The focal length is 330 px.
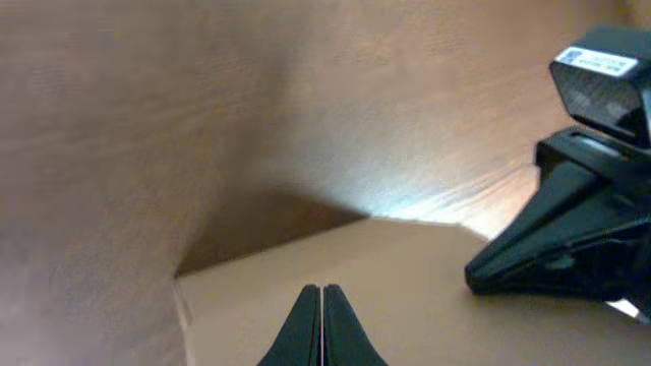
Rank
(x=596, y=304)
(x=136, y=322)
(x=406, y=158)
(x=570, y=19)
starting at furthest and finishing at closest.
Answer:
1. (x=570, y=19)
2. (x=406, y=158)
3. (x=136, y=322)
4. (x=596, y=304)

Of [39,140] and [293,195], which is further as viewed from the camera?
[293,195]

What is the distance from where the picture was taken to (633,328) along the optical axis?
0.147 metres

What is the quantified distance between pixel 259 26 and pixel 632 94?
0.840 ft

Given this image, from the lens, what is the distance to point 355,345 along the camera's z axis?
61mm

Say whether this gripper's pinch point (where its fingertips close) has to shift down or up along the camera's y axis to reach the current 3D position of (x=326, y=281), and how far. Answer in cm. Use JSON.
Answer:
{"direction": "down", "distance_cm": 2.5}

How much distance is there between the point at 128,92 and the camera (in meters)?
0.235

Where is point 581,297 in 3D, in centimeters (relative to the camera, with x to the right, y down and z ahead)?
(13.1, 5.8, 16.8)

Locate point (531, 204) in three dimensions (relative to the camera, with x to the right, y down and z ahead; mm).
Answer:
(107, 11, 171)

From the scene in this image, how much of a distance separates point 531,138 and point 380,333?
1.448 ft

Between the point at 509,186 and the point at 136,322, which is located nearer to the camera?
the point at 136,322

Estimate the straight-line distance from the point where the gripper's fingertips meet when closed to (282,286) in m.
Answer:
0.117

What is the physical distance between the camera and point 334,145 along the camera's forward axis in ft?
1.037

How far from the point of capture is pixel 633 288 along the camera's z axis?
6.30 inches

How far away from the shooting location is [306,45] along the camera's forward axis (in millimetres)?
304

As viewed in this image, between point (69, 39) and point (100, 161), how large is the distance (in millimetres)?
83

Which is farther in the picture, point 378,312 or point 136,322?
point 136,322

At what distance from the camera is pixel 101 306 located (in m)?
0.225

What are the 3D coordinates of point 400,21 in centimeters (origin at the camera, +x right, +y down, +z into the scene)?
(8.1, -17.8, 36.0)

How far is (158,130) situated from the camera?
0.244 meters

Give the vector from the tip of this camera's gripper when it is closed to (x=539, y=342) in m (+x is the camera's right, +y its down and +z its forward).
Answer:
(0.096, 0.037, 0.051)

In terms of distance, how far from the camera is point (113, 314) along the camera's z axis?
228 mm

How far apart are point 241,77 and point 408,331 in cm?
22.6

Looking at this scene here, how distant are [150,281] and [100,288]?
31 mm

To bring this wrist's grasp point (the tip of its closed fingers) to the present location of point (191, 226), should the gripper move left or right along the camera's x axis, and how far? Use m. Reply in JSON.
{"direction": "left", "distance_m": 0.102}

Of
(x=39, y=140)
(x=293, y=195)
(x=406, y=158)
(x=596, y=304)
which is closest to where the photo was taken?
(x=596, y=304)

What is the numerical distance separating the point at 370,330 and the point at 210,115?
0.198 m
